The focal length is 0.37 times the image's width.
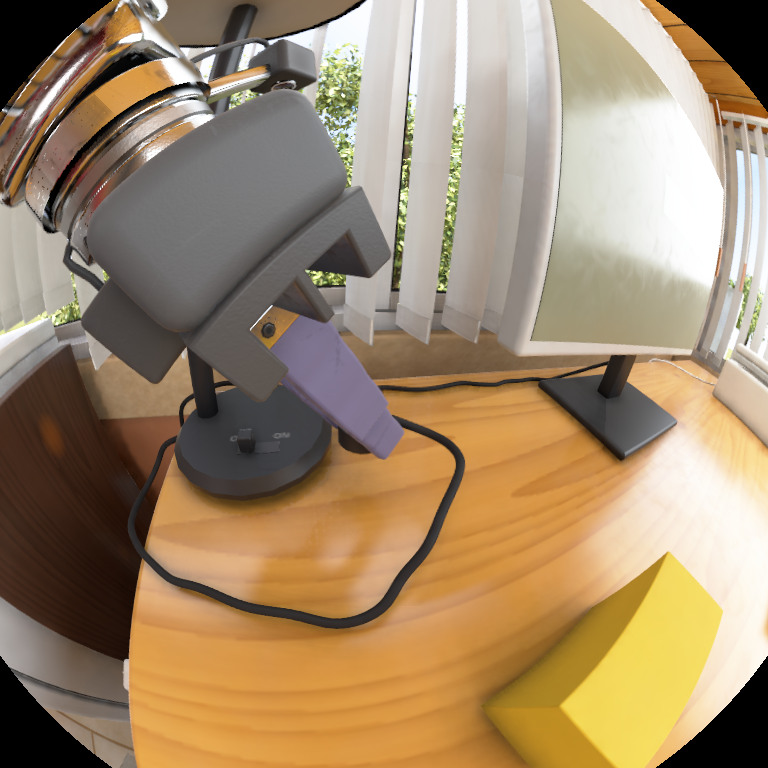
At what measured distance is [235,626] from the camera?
101 mm

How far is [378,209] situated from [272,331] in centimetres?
26.6

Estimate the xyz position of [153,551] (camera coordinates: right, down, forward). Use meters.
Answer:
(-0.159, 0.115, 0.125)

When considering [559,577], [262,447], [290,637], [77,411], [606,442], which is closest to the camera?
[290,637]

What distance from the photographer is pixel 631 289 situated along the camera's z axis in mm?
191

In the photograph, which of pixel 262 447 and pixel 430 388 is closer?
pixel 262 447

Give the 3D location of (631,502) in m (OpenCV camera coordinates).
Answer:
(0.240, 0.115, 0.183)

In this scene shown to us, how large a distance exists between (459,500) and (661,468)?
283 mm

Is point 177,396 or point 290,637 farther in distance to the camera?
point 177,396

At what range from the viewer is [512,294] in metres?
0.18

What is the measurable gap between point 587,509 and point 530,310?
0.18m

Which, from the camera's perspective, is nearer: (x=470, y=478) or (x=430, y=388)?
(x=470, y=478)

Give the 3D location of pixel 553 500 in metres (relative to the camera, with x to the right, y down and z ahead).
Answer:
(0.144, 0.099, 0.197)

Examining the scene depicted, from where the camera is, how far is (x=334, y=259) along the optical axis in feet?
0.21

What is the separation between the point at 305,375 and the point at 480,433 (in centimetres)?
22.2

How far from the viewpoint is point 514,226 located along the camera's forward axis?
358 millimetres

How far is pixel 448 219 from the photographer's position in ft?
7.93

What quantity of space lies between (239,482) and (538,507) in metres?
0.23

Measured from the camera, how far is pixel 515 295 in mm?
182

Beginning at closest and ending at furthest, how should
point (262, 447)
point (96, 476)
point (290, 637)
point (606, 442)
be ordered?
point (290, 637)
point (262, 447)
point (606, 442)
point (96, 476)

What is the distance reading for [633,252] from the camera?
0.17 m

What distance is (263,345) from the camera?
0.05 m

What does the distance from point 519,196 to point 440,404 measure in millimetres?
340
